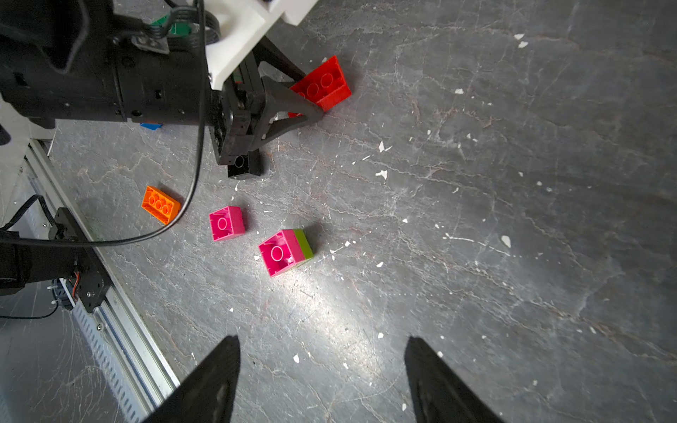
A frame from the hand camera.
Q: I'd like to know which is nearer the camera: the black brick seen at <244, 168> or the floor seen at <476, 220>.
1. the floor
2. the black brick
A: 1. the floor
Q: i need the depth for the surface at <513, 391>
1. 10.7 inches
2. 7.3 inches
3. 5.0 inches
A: 2. 7.3 inches
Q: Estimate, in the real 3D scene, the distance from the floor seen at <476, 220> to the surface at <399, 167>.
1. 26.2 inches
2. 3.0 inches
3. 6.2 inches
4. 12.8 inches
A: 2. 3.0 inches
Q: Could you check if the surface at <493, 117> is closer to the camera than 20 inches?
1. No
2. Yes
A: 2. Yes
